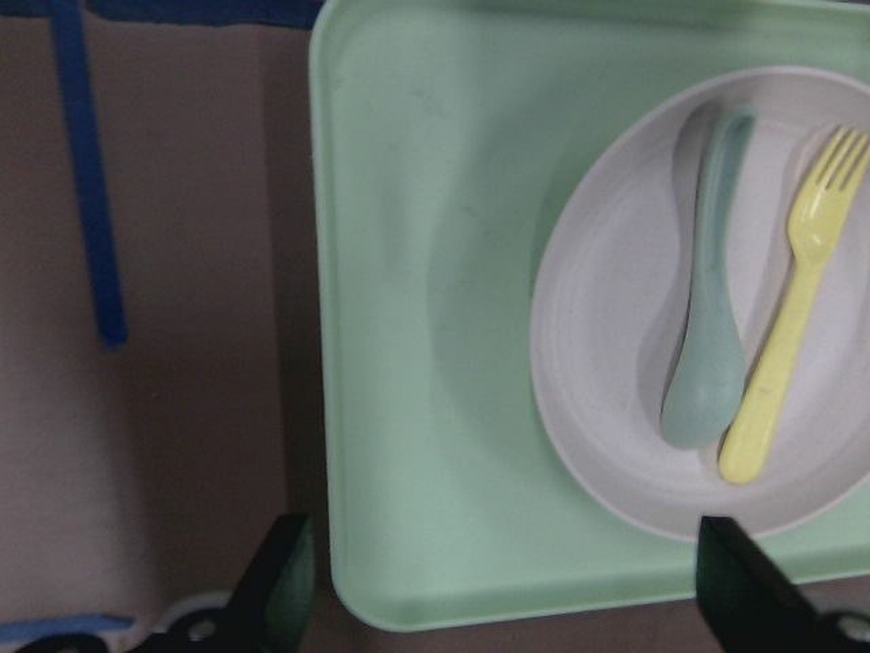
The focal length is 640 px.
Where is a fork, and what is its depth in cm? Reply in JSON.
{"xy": [823, 200], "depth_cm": 25.8}
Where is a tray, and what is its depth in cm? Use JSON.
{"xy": [464, 114], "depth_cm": 22.5}
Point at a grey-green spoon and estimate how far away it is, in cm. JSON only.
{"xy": [704, 393], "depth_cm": 27.0}
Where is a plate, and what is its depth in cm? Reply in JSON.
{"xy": [612, 285], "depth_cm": 25.3}
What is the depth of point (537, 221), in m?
0.24
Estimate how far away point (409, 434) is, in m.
0.25
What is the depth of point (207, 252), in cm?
22.1
